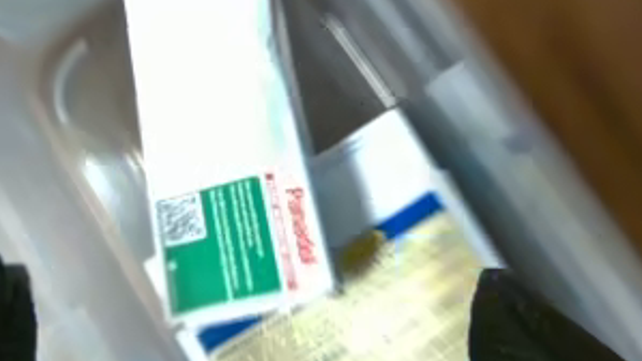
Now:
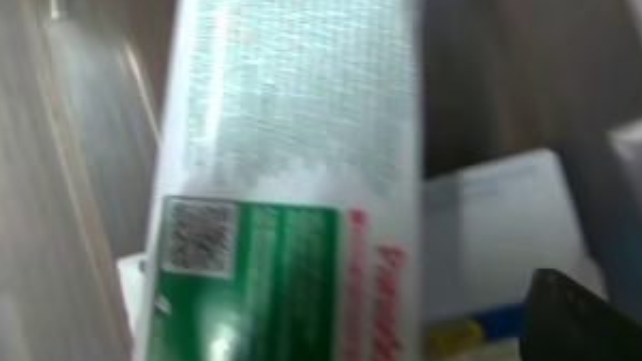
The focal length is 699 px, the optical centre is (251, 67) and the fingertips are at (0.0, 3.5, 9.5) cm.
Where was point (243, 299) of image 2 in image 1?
[217, 245]
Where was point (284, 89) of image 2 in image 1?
[207, 115]
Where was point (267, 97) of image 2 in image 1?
[197, 123]
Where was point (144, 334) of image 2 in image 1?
[166, 290]
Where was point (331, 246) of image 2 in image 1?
[259, 197]
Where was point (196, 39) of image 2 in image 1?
[145, 98]
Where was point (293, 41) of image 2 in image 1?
[205, 83]
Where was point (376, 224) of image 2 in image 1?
[281, 177]
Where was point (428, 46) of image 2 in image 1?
[295, 65]
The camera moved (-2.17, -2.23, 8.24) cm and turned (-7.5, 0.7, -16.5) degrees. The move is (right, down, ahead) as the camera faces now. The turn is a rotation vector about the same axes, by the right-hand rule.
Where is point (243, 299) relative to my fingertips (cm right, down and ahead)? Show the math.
In image 1: (217, 245)
Lens distortion: small
With the camera's turn undone = (217, 245) rotated by (7.5, -0.7, 16.5) degrees = (174, 134)
Parallax in y = 134 - 299 = -165 px
Pixels from centre = 134 - 67 = 67 px
Depth = (focal length * move down - pixels from centre * move ahead) / parallax = (699 * (-2.23) - 67 * 8.24) / (-165) = (-1558.77 - 552.08) / (-165) = -2110.85 / (-165) = 12.8 cm
Right of the camera = (x - centre x) * depth / focal length = (243 - 251) * 12.8 / 699 = -0.1 cm
Down from the camera = (y - centre y) * depth / focal length = (299 - 67) * 12.8 / 699 = 4.2 cm
Offset = (right, down, depth) - fingertips = (-0.1, 4.2, 12.8) - (0.0, 3.5, 9.5) = (-0.1, 0.7, 3.3) cm
Is that point where the fingertips would close? no
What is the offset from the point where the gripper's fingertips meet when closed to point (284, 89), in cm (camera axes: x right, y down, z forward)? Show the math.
In image 1: (207, 115)
Lens distortion: small
With the camera's turn undone = (207, 115) rotated by (7.5, -0.7, 16.5) degrees = (200, 9)
Parallax in x = 200 - 284 = -84 px
Pixels from centre = 200 - 251 = -51 px
Depth = (focal length * move right - pixels from centre * move ahead) / parallax = (699 * (-2.17) - (-51) * 8.24) / (-84) = (-1516.83 - (-420.24)) / (-84) = -1096.59 / (-84) = 13.1 cm
Right of the camera = (x - centre x) * depth / focal length = (284 - 251) * 13.1 / 699 = 0.6 cm
Down from the camera = (y - centre y) * depth / focal length = (89 - 67) * 13.1 / 699 = 0.4 cm
Offset = (right, down, depth) - fingertips = (0.6, 0.4, 13.1) - (0.0, 3.5, 9.5) = (0.6, -3.1, 3.6) cm
Is that point where the fingertips would close? no
